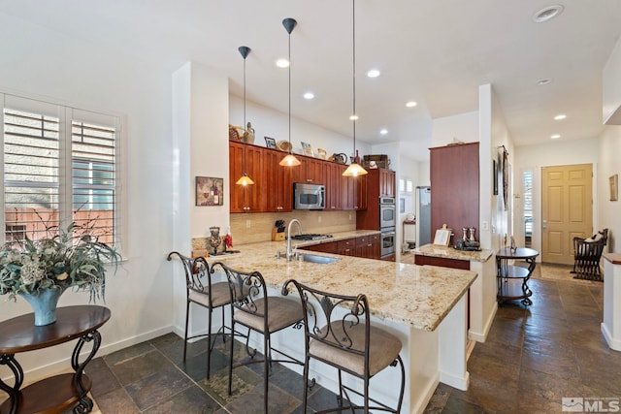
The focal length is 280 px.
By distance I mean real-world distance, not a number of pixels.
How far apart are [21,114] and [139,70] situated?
1.13 meters

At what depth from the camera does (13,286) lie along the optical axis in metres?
1.73

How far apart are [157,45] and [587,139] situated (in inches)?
336

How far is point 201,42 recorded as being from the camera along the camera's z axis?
2.70 metres

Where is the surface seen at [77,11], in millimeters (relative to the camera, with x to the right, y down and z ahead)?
(-1892, -1589, 2275)

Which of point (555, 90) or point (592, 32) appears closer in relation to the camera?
point (592, 32)

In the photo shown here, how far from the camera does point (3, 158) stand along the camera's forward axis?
7.47 feet

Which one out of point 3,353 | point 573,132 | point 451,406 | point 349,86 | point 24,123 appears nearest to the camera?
point 3,353

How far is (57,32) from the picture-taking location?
2527 mm

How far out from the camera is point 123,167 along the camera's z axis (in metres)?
2.90

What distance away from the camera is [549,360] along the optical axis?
262 cm

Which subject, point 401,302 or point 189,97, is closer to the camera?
point 401,302

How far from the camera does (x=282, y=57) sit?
9.74 ft

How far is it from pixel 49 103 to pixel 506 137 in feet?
22.1

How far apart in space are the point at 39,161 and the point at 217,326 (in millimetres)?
2331

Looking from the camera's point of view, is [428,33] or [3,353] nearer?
[3,353]

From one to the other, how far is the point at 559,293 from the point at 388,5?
5117 millimetres

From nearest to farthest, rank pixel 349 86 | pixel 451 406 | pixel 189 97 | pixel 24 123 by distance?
1. pixel 451 406
2. pixel 24 123
3. pixel 189 97
4. pixel 349 86

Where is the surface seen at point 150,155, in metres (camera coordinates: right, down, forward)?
(-1.76, -0.57, 3.10)

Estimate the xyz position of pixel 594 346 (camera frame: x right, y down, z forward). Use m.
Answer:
(2.88, 1.42, 2.85)

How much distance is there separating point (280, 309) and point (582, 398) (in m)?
2.36

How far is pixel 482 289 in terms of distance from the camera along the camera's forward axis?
10.1 ft

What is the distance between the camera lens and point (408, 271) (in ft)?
7.56
